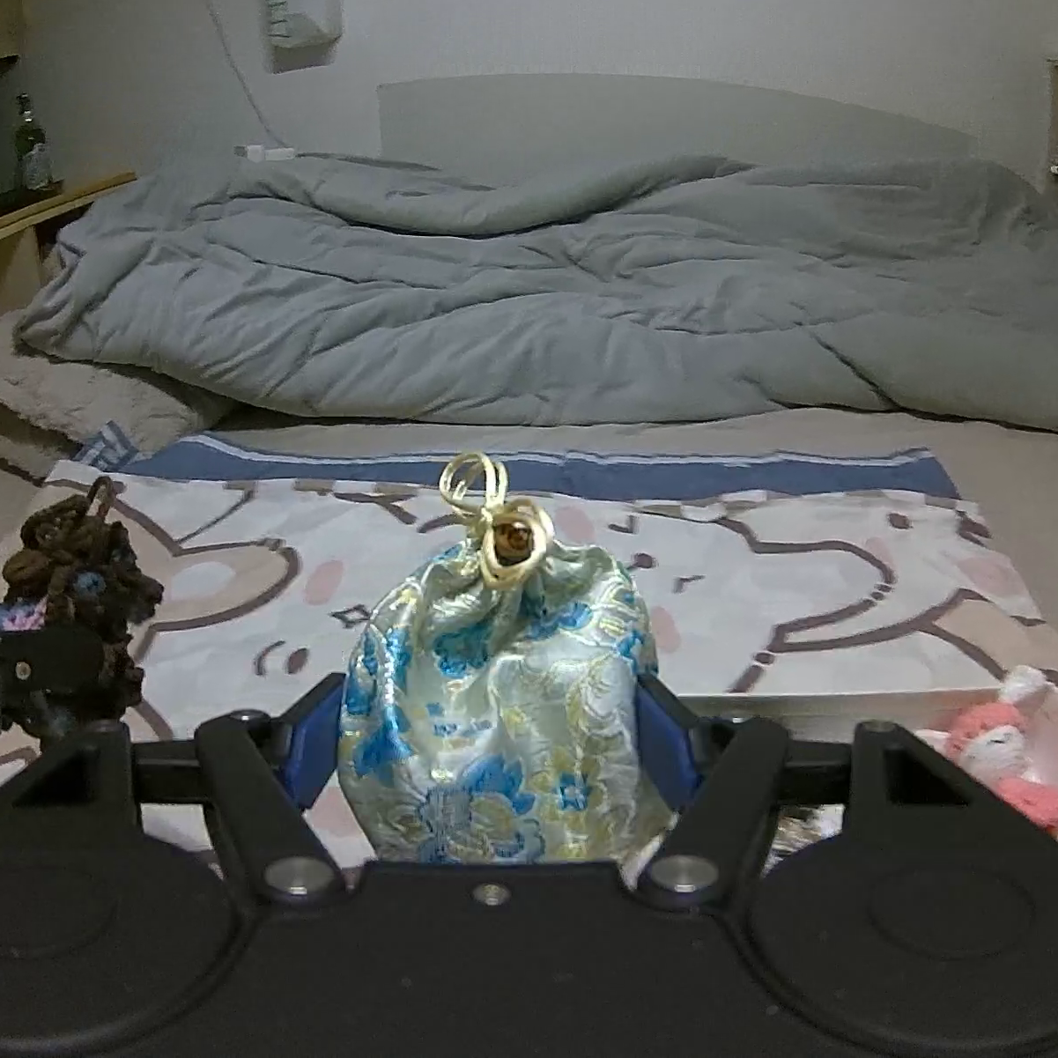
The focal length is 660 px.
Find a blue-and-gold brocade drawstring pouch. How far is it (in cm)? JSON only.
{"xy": [490, 742], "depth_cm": 11.8}
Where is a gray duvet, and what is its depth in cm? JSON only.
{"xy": [691, 288], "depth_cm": 73.9}
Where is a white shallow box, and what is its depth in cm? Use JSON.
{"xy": [817, 721], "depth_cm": 33.5}
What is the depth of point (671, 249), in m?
0.831
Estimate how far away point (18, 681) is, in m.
0.127
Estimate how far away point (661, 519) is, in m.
0.543
